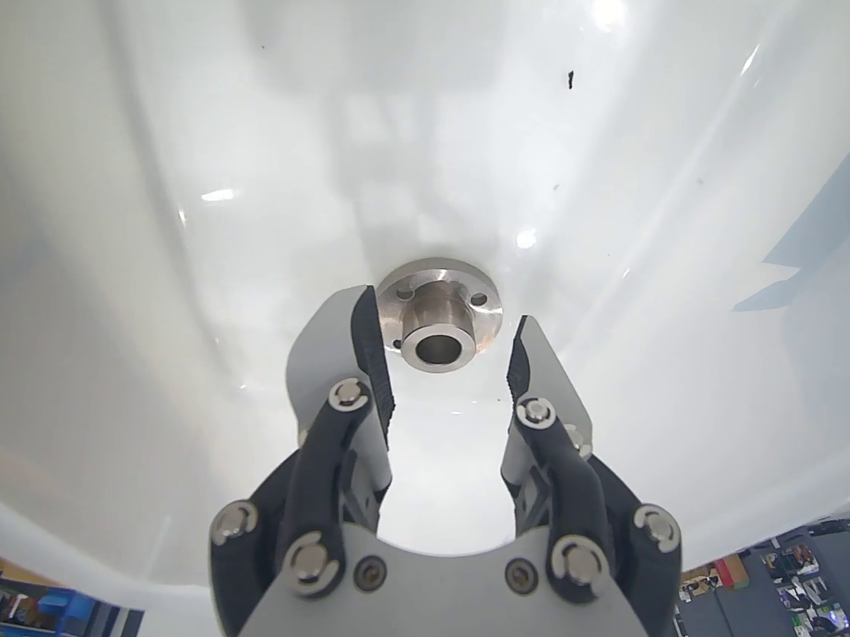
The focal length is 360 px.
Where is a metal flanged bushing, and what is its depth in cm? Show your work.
Pixel: (439, 308)
Edges: (430, 259), (451, 371)
Apparent span = √((451 − 430)² + (371 − 259)²) = 114 px
Real span ≈ 4.9 cm
Depth = focal length × real span ÷ apparent span = 360 × 4.9 ÷ 114 = 15.5 cm
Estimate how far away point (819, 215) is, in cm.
13.7
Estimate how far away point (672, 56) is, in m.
0.10
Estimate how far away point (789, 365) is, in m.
0.21
